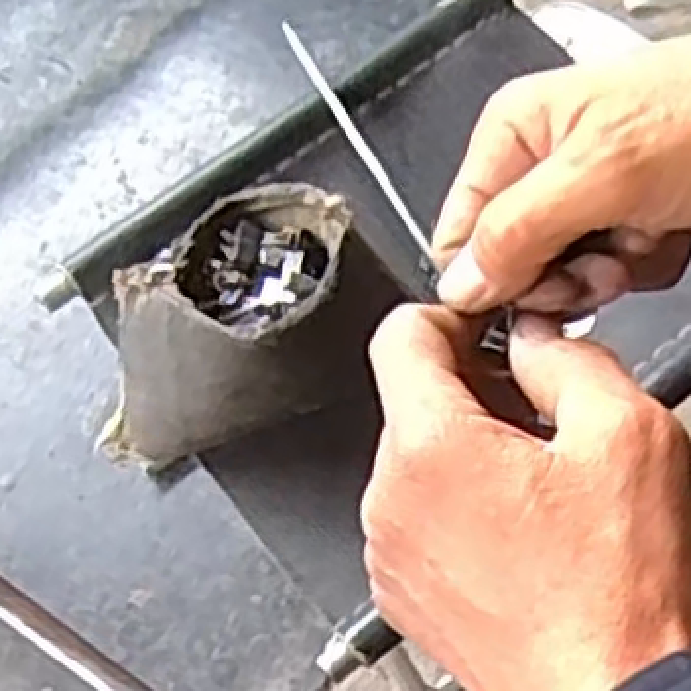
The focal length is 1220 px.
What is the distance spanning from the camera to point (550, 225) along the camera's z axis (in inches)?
13.19

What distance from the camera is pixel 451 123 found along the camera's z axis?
623 millimetres

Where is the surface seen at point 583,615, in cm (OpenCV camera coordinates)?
(5.8, 6.6, 29.6)

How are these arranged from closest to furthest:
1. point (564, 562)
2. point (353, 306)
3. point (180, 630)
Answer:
point (564, 562)
point (353, 306)
point (180, 630)

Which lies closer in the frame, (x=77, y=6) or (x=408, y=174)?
(x=408, y=174)

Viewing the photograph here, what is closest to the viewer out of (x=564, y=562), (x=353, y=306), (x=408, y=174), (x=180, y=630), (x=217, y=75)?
(x=564, y=562)

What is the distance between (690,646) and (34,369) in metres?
0.588

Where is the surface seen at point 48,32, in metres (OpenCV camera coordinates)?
(-0.228, -0.239, 0.939)

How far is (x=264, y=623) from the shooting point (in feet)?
2.338

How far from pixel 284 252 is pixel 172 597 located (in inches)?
10.66

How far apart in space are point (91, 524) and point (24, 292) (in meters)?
0.178

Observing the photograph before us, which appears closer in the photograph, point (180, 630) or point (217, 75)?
point (180, 630)

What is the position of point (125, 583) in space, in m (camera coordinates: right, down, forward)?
(-0.134, 0.144, 0.727)

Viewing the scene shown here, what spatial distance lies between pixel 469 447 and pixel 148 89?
658 mm

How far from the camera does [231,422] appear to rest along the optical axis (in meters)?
0.512

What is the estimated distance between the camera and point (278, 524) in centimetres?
52.9

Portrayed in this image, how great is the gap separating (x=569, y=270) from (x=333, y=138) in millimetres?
263

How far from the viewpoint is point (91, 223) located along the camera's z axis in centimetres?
85.5

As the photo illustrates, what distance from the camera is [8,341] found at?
2.660 feet

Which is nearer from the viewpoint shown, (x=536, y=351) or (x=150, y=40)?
(x=536, y=351)

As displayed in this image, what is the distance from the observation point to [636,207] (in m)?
0.332

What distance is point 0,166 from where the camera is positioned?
888mm

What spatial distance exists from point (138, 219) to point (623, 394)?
1.043 feet
